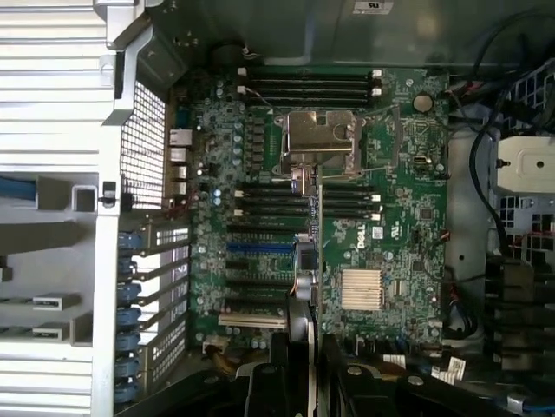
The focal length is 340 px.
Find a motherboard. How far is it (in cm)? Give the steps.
Pixel: (368, 206)
Opposite edges: (189, 209), (445, 205)
Size in the image = √((445 − 189)² + (209 − 205)²) = 256 px
True size ≈ 28.8 cm
Depth = focal length × true size ÷ size in the image = 340 × 28.8 ÷ 256 = 38.2 cm
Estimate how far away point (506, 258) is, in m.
0.308
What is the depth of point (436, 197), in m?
0.377
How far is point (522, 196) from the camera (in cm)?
33.4
